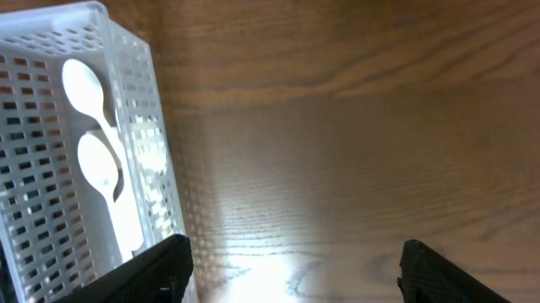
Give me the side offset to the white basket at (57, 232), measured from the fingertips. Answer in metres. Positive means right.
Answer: -0.233
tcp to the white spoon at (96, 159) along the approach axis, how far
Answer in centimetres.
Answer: 20.5
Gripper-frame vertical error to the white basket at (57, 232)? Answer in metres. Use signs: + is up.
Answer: -0.123
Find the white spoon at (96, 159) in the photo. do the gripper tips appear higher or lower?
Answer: lower
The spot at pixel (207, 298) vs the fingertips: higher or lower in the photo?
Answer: lower
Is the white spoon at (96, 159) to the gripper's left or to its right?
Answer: left
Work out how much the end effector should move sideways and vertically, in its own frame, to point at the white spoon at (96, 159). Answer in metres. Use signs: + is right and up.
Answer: [-0.207, -0.066]
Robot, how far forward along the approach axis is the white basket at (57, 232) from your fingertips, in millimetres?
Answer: 159
